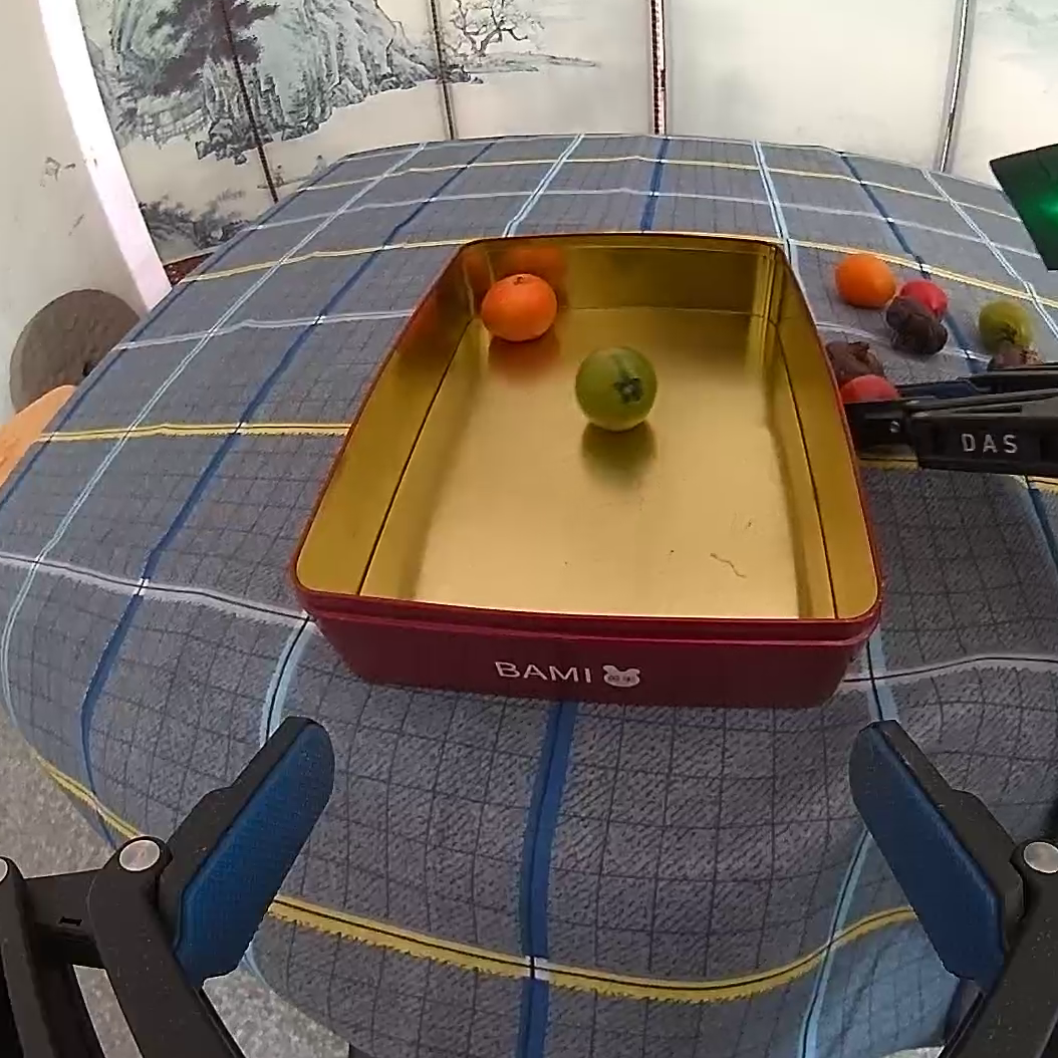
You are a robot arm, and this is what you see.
So if the orange fruit at 522,304 were to go to where the green fruit at 616,385 is, what's that move in the camera's left/right, up/down and forward/back? Measure in millimetres. Positive means right and down and forward. -> [46, 58, -51]
Which side of the image would the green fruit at 616,385 move toward on its way to the red fruit at 862,389, the left or the right? -> right
The green fruit at 616,385 wider than 79 mm? Yes or no? -> no
